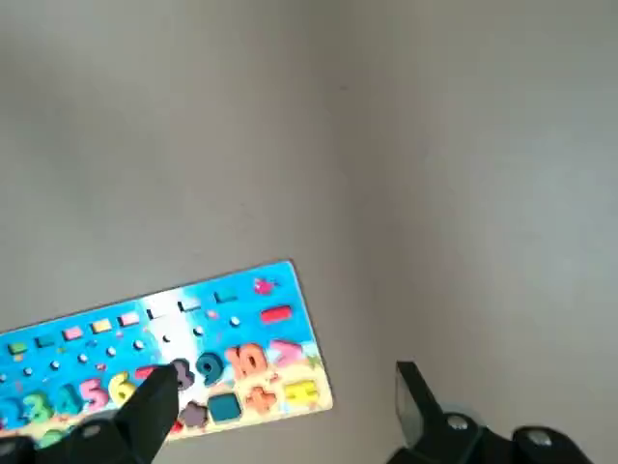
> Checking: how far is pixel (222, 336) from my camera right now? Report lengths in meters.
0.421
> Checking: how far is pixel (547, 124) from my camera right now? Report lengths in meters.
0.354
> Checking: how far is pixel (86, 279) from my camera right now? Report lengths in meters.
0.423
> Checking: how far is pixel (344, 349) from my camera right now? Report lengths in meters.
0.417
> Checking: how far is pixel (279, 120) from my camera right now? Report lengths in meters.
0.371
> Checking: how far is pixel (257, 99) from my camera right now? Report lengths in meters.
0.369
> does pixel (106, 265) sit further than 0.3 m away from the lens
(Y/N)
Y
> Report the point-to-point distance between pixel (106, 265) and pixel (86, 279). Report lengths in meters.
0.032
